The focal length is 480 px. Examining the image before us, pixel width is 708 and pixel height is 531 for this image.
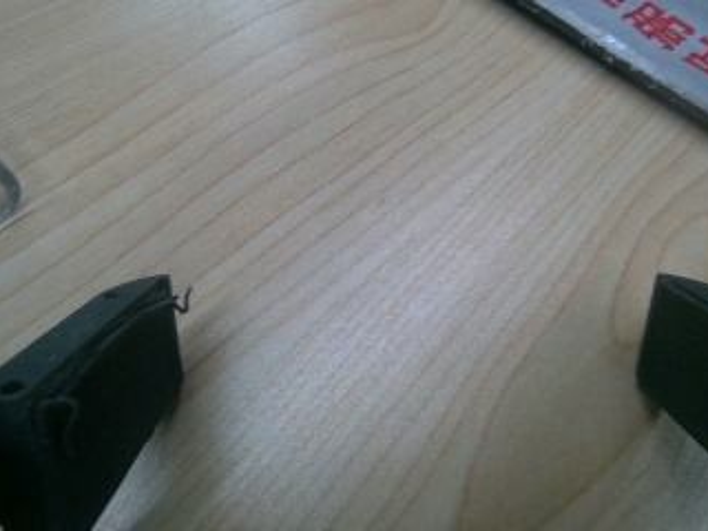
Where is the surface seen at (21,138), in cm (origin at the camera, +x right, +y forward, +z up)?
(-8.7, 12.6, 3.3)

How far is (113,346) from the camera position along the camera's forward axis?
0.067 m

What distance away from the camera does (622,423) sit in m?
0.091

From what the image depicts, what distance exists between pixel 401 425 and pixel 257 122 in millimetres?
84

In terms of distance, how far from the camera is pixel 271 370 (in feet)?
0.319

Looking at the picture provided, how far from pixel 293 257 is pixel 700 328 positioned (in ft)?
0.251

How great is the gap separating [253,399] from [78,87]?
4.03 inches

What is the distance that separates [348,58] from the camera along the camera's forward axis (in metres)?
0.136

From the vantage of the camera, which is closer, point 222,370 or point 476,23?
point 222,370

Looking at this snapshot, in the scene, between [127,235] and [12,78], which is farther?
[12,78]

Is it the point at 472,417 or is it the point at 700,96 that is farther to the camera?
the point at 700,96

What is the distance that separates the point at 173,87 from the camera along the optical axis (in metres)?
0.133

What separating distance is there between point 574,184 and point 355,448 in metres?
0.080

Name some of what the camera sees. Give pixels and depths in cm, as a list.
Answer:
- desk (388, 275): 10.6 cm

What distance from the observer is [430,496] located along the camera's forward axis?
86 mm

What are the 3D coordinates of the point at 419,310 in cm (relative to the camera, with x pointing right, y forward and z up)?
(1.4, 10.2, -1.0)

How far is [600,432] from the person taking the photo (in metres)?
0.090

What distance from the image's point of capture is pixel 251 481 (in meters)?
0.088
